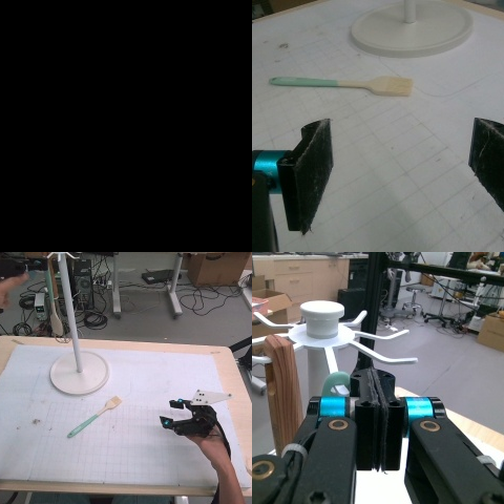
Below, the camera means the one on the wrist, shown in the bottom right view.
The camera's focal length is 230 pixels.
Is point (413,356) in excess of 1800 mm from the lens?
Yes.
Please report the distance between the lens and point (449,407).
187 cm.
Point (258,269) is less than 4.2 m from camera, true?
Yes.
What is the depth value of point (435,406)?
9 cm.
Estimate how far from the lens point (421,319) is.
374 cm.
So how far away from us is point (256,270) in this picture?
214 cm.
